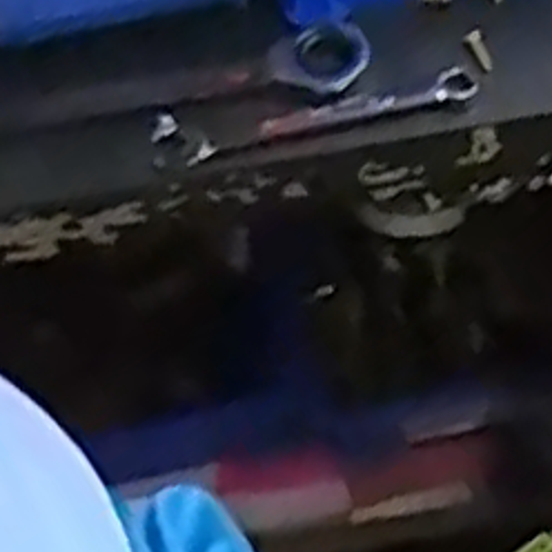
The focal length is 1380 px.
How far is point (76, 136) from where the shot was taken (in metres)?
0.572

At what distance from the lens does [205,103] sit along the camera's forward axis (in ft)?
1.893

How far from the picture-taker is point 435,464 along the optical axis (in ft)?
2.964

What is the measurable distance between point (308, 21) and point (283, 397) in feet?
1.312

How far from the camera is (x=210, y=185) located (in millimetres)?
549

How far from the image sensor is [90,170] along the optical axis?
55.7 centimetres

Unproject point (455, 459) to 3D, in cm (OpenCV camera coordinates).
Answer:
(11.7, 12.0, 90.0)

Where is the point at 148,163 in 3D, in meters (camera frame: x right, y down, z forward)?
(-0.050, -0.045, 0.556)

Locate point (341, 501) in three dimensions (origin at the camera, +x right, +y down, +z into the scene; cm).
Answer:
(4.3, 14.7, 91.0)

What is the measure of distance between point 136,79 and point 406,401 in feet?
1.262

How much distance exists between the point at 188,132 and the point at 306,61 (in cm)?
5.7

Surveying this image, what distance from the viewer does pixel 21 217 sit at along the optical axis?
558mm

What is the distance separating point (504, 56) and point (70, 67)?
0.589 ft

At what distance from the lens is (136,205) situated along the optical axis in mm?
557

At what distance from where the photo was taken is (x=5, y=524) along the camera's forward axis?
0.288 meters

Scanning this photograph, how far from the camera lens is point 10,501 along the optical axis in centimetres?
29.1

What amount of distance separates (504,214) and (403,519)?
208 millimetres
